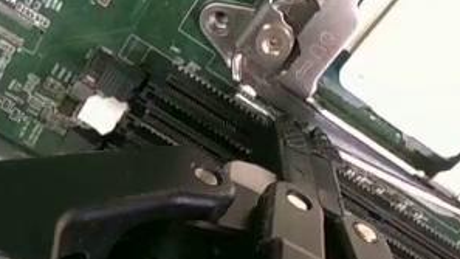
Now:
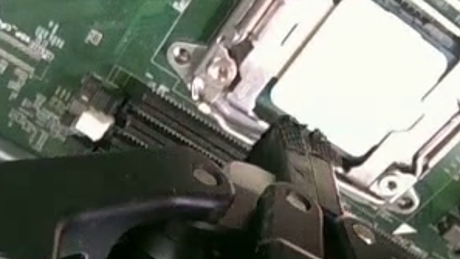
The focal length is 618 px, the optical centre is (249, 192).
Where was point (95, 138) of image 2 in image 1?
[103, 131]
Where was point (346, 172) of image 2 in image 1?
[429, 178]
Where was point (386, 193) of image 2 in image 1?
out of view
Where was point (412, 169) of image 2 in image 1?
out of view
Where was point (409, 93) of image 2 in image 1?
out of view
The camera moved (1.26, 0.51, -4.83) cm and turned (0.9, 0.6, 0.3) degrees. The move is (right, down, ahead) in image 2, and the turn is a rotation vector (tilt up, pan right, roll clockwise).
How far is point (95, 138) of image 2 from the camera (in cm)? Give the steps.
Match in image 1: (103, 131)
Lens distortion: small
With the camera's turn undone = (103, 131) rotated by (-0.9, -0.6, -0.3) degrees = (96, 141)
Parallax in y = 141 − 138 = 3 px, too small to triangulate
Depth ≈ 19.5 cm
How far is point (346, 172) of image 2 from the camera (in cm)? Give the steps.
Match in image 1: (429, 178)
Lens distortion: small
With the camera's turn undone = (429, 178) rotated by (-0.9, -0.6, -0.3) degrees = (422, 187)
Parallax in x = 422 − 346 = 76 px
Pixels from centre = 422 − 249 = 173 px
Depth = (focal length × move right − pixels from centre × move ahead) / parallax = (618 × 1.26 − 173 × (-4.83)) / 76 = (778.68 − (-835.59)) / 76 = 1614.27 / 76 = 21.2 cm
